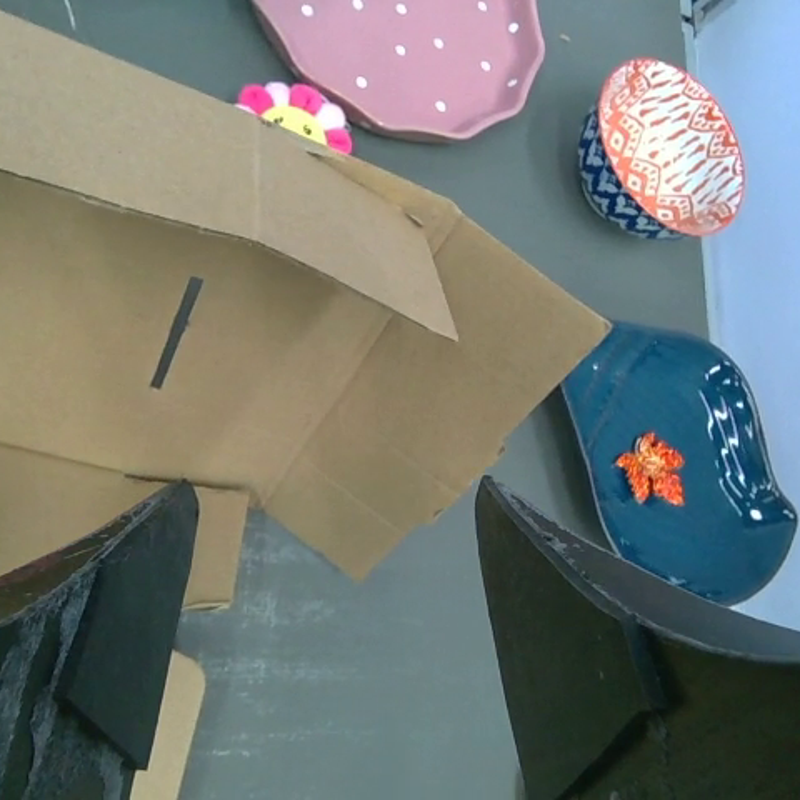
Along the gripper's pointing direction, would the flower at pixel [297, 107] lie beyond a 100 mm advance? (Y/N)

Y

For alignment with the flower at pixel [297, 107], is a rightward move of the end effector required? (Y/N)

N

